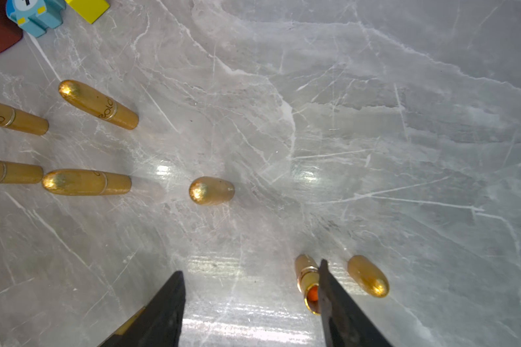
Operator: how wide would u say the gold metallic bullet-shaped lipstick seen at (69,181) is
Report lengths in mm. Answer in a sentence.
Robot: Side to side, the width of the gold metallic bullet-shaped lipstick seen at (69,181) is about 19 mm.
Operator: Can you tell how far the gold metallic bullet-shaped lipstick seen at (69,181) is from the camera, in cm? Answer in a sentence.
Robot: The z-distance from the camera to the gold metallic bullet-shaped lipstick seen at (69,181) is 15.5 cm.
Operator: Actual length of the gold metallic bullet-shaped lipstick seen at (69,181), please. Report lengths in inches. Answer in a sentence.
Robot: In the real world, the longest dimension of the gold metallic bullet-shaped lipstick seen at (69,181) is about 2.7 in.
